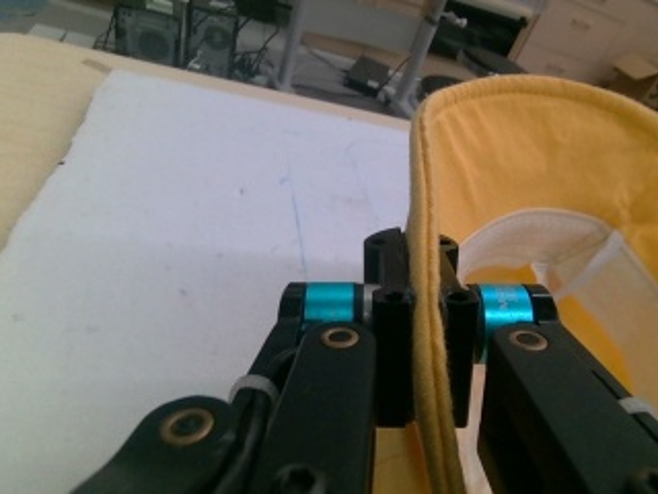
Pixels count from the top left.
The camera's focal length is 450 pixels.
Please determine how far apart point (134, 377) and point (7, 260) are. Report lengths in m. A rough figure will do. 0.08
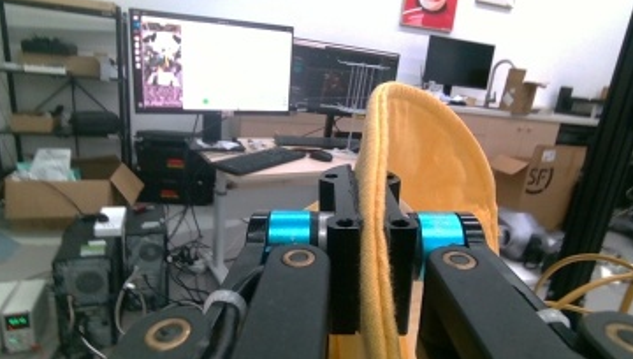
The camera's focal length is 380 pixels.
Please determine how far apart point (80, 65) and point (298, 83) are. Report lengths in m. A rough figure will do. 1.57
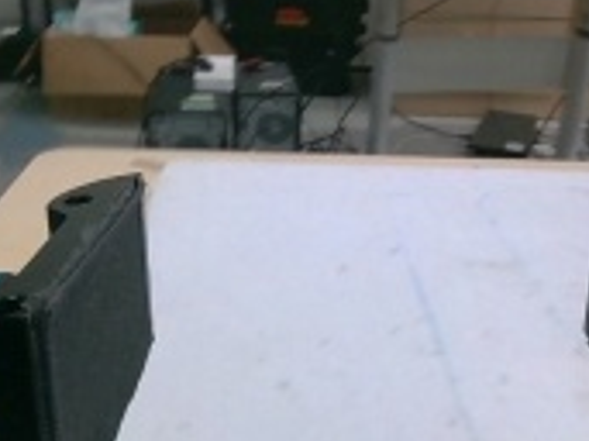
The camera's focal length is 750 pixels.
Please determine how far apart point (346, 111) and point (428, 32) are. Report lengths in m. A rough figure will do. 0.41
